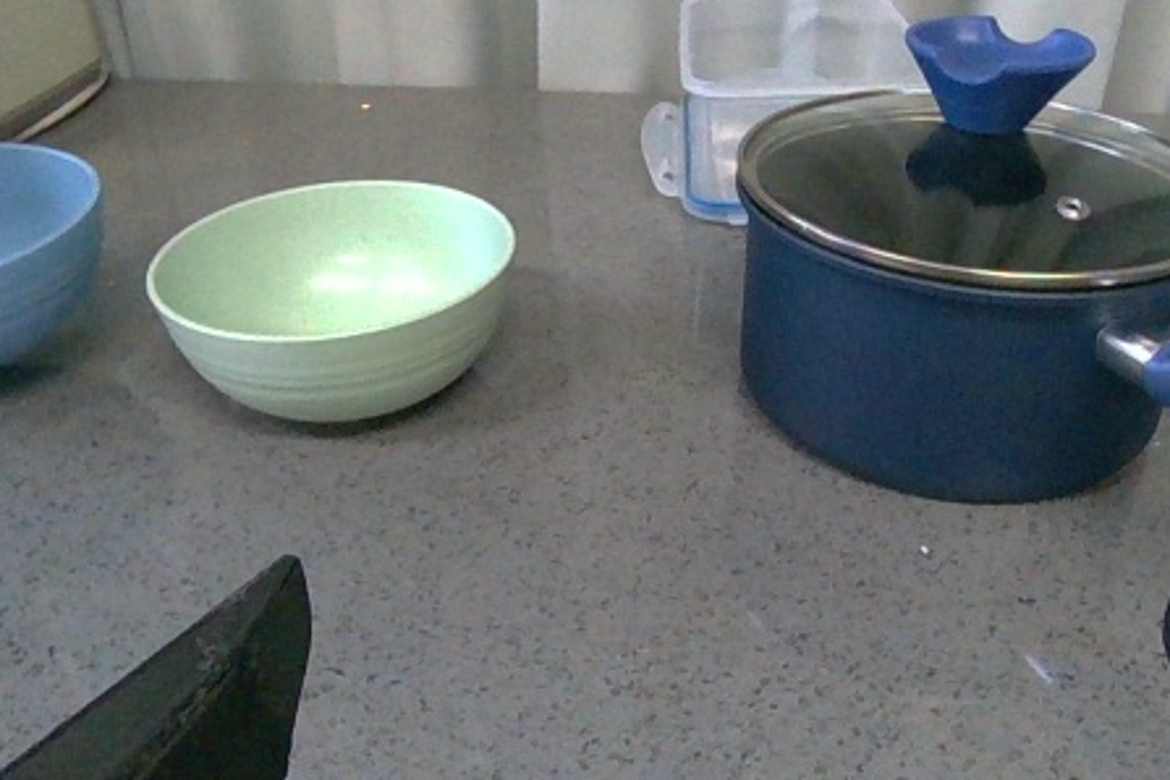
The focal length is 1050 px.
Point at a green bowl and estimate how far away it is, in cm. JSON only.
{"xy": [331, 294], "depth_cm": 44.0}
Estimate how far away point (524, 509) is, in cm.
34.4
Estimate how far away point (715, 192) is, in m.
0.532
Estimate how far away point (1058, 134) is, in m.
0.379
